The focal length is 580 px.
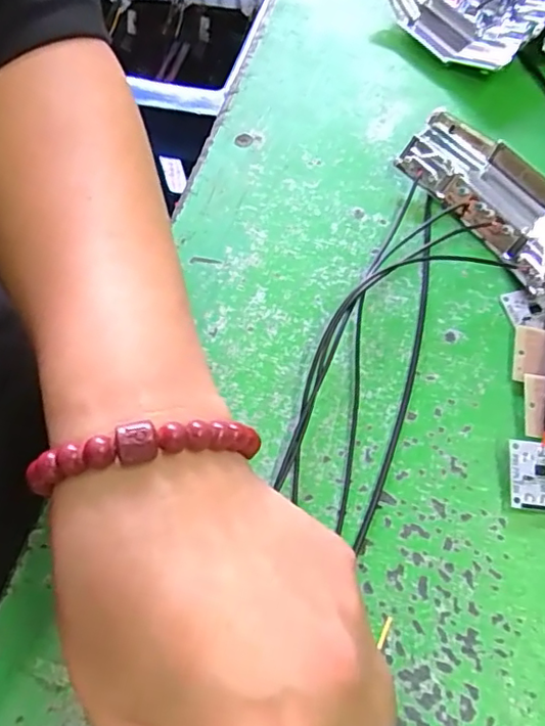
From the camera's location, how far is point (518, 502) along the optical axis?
215 mm

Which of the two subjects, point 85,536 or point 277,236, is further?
point 277,236

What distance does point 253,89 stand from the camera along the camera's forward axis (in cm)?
32.8

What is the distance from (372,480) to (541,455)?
0.064 metres

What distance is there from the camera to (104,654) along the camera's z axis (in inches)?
5.63

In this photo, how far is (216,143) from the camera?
0.311 meters

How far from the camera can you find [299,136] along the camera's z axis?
31.0 cm

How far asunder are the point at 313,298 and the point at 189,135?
16.3 centimetres

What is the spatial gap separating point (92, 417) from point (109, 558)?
0.036 metres

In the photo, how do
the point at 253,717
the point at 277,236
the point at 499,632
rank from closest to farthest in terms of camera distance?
the point at 253,717, the point at 499,632, the point at 277,236

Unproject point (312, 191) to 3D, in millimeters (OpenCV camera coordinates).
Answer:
(20, -86, 291)

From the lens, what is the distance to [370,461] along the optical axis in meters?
0.231

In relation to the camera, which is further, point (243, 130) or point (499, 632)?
point (243, 130)

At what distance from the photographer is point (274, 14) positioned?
0.354m

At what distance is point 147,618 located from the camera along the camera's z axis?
0.138 m

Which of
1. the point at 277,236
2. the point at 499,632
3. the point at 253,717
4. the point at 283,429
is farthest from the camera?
the point at 277,236

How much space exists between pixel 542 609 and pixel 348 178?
8.19 inches

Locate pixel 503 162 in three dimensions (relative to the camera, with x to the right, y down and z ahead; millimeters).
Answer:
(110, -96, 274)

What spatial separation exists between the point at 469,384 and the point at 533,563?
2.79 inches

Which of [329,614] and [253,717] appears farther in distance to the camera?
[329,614]

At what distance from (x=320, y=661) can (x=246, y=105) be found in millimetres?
282

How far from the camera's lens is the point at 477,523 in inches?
8.57

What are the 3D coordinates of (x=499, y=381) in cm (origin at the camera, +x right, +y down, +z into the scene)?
(9.3, 0.8, 24.0)
